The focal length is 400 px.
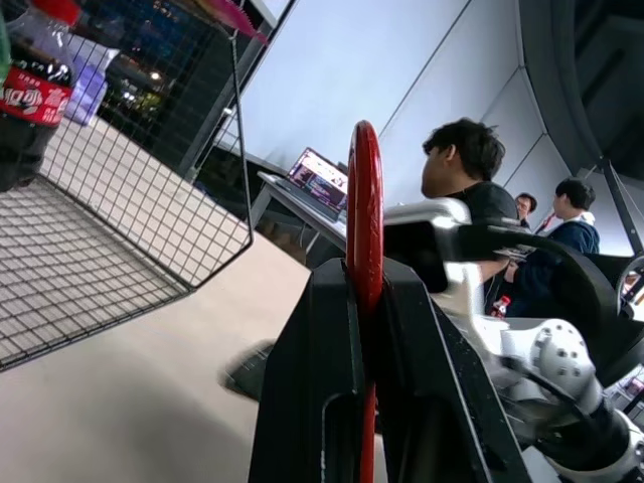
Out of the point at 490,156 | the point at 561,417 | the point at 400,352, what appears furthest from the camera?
the point at 490,156

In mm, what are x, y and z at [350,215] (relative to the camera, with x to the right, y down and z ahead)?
(6, -6, 82)

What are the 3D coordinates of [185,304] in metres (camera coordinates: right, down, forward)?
(-0.116, 0.053, 0.335)

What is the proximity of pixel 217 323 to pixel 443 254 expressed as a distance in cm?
21.9

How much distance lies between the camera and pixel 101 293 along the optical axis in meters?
0.278

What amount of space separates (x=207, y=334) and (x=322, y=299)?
266 millimetres

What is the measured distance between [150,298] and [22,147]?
15.2 cm

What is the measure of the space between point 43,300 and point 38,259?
1.91 inches

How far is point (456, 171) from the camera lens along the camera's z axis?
1.006m

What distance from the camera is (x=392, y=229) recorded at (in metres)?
0.196

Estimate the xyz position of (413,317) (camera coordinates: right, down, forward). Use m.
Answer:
(0.016, 0.013, 0.069)

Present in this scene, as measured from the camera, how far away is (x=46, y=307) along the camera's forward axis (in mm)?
235

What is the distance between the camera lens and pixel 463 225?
0.181 m

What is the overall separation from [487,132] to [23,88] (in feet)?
3.220

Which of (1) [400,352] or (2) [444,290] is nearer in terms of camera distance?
(1) [400,352]

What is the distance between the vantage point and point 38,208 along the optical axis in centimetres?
33.2

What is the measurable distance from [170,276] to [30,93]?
0.175 m

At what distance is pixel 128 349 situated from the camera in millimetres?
246

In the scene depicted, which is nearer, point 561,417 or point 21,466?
point 21,466

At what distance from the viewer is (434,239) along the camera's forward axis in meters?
0.183

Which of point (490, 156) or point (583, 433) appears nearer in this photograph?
point (583, 433)

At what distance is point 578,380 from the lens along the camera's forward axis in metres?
0.248

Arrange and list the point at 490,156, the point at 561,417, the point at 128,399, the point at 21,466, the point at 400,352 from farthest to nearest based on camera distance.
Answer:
1. the point at 490,156
2. the point at 561,417
3. the point at 128,399
4. the point at 21,466
5. the point at 400,352
